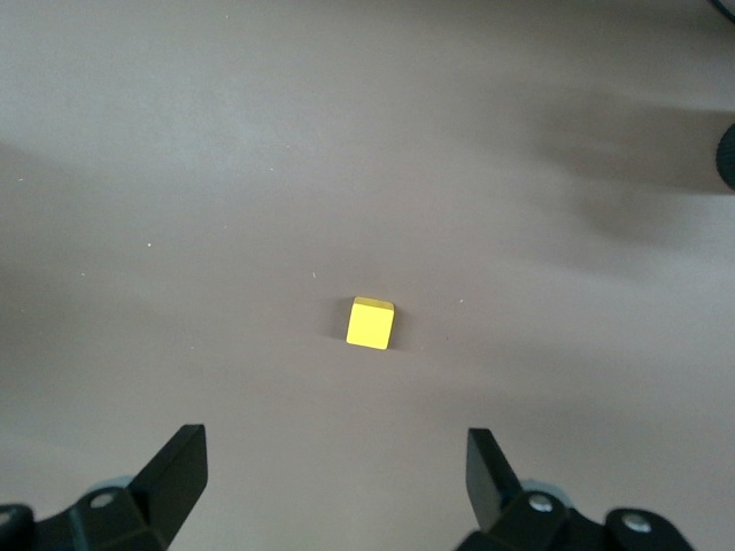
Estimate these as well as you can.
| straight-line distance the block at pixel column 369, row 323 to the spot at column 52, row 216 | 17.5 inches |
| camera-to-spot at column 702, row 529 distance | 23.5 inches |
